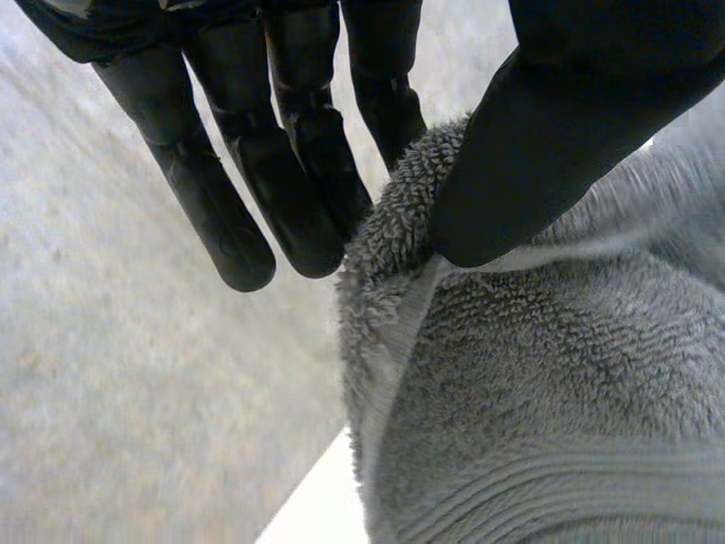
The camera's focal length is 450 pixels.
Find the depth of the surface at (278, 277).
about 0.727 meters
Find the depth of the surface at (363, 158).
about 0.814 meters
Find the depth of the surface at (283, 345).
about 0.718 meters
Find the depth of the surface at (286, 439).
about 0.702 meters
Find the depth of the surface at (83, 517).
about 0.583 meters
